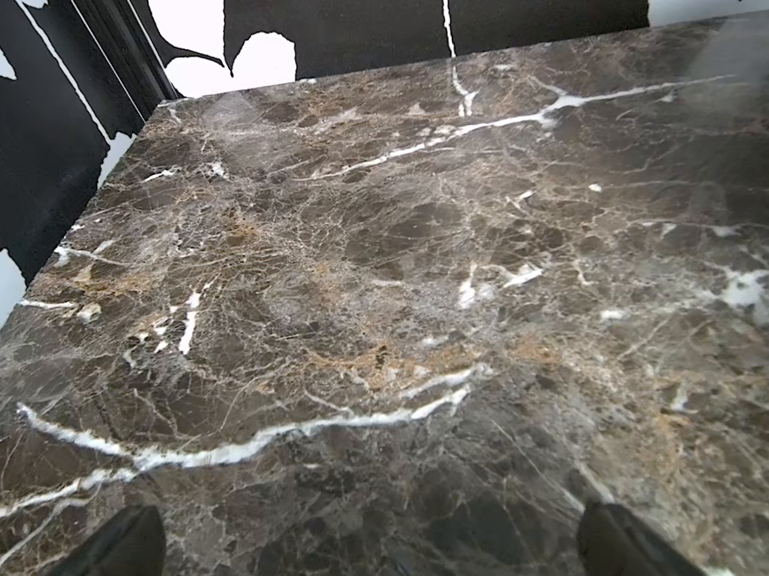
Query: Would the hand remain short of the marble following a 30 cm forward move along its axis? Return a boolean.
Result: false
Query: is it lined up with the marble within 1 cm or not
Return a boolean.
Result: false
